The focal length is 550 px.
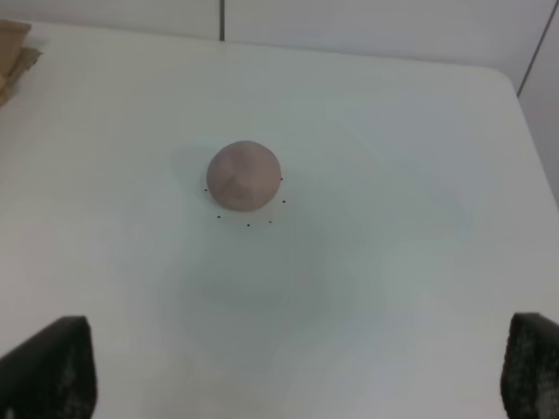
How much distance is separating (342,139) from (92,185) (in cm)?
25.9

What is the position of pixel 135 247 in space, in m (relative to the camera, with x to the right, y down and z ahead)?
(-0.124, 0.033, 0.477)

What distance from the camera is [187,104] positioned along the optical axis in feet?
2.016

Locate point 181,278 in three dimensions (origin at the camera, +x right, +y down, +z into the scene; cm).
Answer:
(-8.1, 5.8, 45.8)

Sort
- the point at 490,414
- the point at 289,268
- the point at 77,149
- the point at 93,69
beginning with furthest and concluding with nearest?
1. the point at 93,69
2. the point at 77,149
3. the point at 289,268
4. the point at 490,414

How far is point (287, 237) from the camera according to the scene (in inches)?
19.48

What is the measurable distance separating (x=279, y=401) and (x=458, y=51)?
20.33 inches

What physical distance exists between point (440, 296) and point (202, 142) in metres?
0.282

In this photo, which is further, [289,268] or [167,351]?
[289,268]

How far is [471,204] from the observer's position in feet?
1.764

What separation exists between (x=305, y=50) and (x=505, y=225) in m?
0.342

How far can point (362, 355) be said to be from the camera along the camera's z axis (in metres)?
0.420

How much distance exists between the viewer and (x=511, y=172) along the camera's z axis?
1.875 feet

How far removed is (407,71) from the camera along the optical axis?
68.6 centimetres

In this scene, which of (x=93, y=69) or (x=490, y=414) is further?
(x=93, y=69)

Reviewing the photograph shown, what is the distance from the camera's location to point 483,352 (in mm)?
429

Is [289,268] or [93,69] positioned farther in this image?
[93,69]

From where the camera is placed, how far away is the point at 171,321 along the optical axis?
1.414 feet

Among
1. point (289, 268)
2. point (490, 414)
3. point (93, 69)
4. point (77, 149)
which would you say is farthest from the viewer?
point (93, 69)

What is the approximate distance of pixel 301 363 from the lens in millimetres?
413

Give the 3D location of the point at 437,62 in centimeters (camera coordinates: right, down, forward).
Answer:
(20.5, -19.0, 71.6)

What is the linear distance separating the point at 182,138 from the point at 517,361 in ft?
1.651

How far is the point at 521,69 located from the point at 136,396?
616 mm
